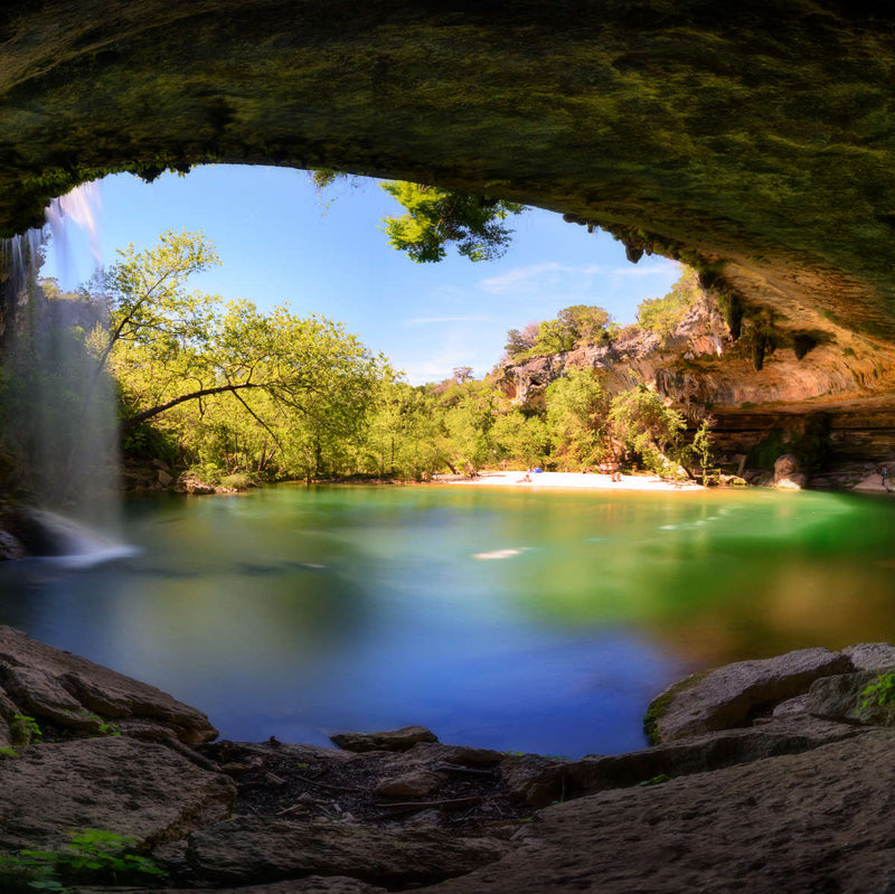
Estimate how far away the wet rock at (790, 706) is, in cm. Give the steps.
Edge pixels: (771, 714), (807, 701)
Physical size ≈ 24.7 cm
Apparent size = √((807 − 771)² + (714 − 701)²) = 38 px
Focal length ≈ 630 px
Distance = focal length × physical size / apparent size = 630 × 24.7 / 38 = 409.5 cm
